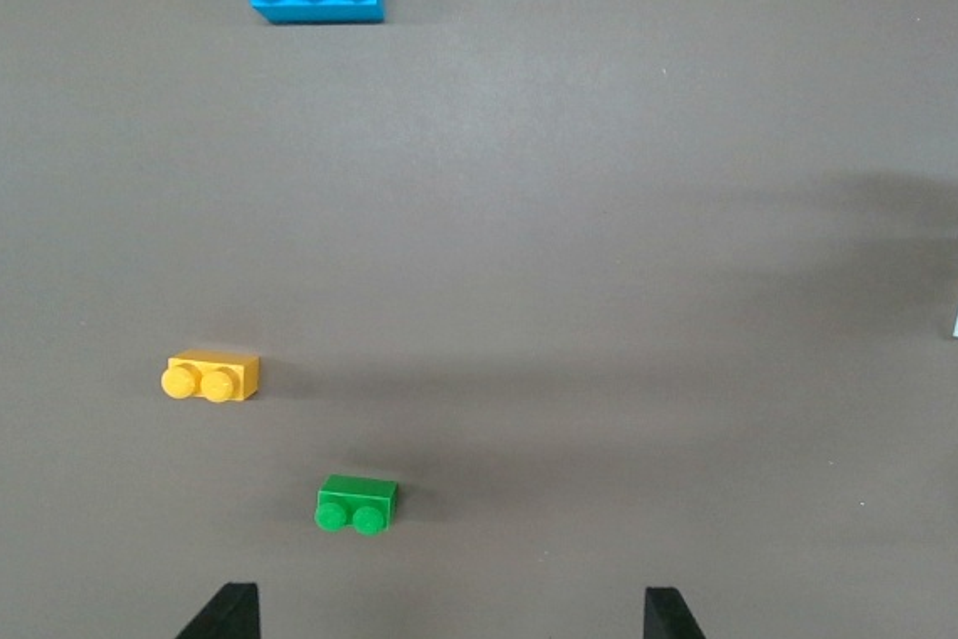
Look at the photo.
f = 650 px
Question: Sweeping your eyes left to right across the picture, which one do you see second, the green two-stud brick seen at (362, 505) or the yellow block seen at (197, 372)? Return JSON.
Answer: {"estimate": "the green two-stud brick"}

Question: Would tapping the yellow block seen at (197, 372) from the left move it closer to the middle of the image? Return JSON.
Answer: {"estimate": "yes"}

